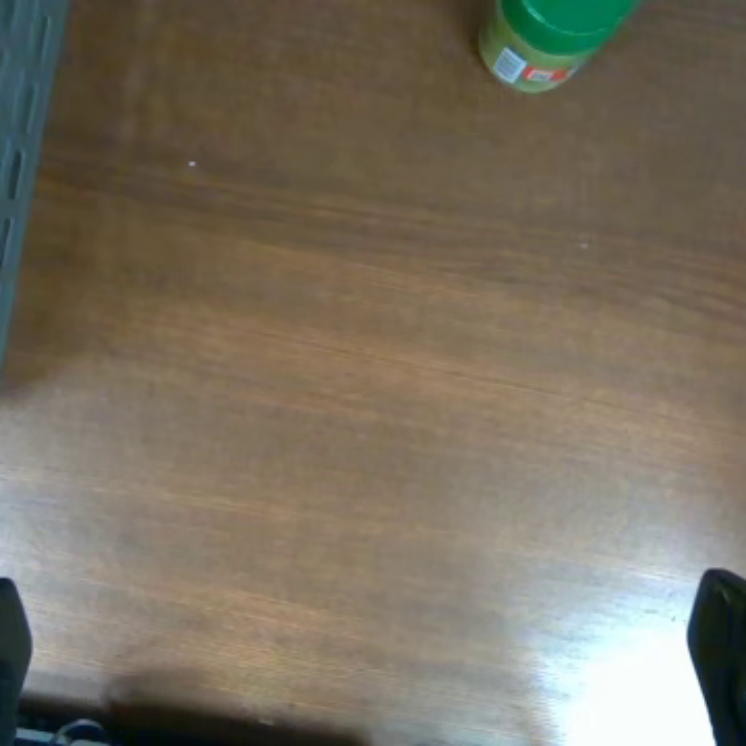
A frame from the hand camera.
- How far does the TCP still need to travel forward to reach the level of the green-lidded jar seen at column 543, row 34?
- The green-lidded jar seen at column 543, row 34 is 31.6 cm ahead.
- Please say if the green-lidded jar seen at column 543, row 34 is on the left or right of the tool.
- Right, judging by the image.
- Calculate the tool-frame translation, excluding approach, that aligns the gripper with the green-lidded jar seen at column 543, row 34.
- Go 9.1 cm right and 7.8 cm up.
